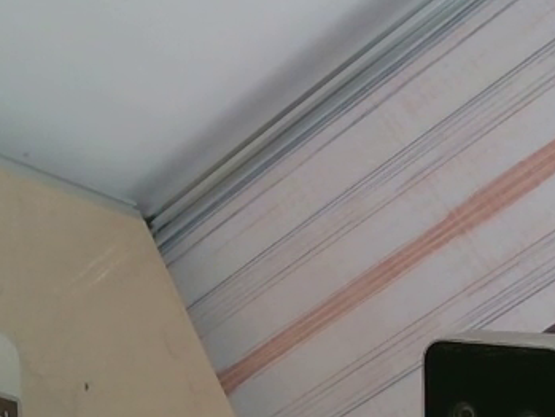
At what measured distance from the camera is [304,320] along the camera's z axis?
0.788 metres

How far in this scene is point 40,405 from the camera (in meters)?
0.495

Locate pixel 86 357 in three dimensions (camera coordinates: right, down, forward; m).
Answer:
(-0.175, 0.137, 0.577)

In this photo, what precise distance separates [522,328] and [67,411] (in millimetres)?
476

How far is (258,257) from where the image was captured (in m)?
0.842

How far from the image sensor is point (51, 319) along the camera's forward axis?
57.2cm

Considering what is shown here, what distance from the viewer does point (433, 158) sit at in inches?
30.23

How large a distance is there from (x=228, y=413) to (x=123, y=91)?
0.404 metres

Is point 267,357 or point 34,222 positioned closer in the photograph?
point 34,222

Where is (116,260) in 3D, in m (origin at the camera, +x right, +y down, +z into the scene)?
(-0.184, 0.061, 0.732)

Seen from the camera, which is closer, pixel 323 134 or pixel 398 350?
pixel 398 350

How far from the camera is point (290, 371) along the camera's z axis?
0.779m

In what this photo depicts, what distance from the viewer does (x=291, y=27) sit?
0.823 meters

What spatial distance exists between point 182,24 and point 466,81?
13.78 inches

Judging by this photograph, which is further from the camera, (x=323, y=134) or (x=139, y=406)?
(x=323, y=134)

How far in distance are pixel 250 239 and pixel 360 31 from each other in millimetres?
318

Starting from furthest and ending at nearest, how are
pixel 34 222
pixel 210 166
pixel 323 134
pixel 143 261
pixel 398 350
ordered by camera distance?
1. pixel 210 166
2. pixel 323 134
3. pixel 143 261
4. pixel 398 350
5. pixel 34 222

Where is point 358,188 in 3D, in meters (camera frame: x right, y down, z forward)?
(0.106, -0.025, 0.802)

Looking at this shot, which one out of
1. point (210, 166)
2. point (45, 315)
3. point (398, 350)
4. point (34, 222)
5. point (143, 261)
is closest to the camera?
point (45, 315)

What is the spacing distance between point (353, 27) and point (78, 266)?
475 millimetres

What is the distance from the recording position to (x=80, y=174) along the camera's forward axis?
2.834 feet

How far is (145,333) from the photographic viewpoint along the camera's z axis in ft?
2.233

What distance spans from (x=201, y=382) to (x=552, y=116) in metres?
0.514
